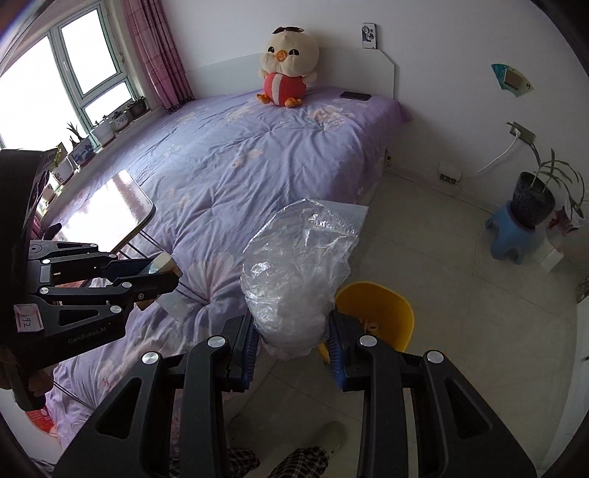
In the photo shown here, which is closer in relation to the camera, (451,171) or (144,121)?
(451,171)

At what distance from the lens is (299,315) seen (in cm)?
8.9

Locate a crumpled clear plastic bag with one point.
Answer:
(300, 272)

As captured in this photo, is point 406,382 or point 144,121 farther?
point 144,121

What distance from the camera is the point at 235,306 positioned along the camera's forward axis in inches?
17.33

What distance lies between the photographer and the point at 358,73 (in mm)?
928

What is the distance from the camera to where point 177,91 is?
5.008 feet

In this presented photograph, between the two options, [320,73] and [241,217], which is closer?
[241,217]

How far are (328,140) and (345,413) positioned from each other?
38.79 inches

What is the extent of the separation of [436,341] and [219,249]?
33.92 inches

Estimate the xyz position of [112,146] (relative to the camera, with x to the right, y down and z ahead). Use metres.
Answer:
(-1.529, -0.801, 1.324)

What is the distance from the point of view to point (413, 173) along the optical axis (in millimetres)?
1215

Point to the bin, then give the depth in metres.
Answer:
(383, 313), 0.592 metres

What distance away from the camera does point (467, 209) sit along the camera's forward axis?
3.492 ft

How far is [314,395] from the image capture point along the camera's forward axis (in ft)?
2.239

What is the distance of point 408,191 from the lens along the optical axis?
1.203 metres

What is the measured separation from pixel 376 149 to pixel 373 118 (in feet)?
0.527

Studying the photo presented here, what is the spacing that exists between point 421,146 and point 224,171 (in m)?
1.054

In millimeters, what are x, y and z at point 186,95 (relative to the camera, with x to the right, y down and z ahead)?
(-1013, -1376, 1628)
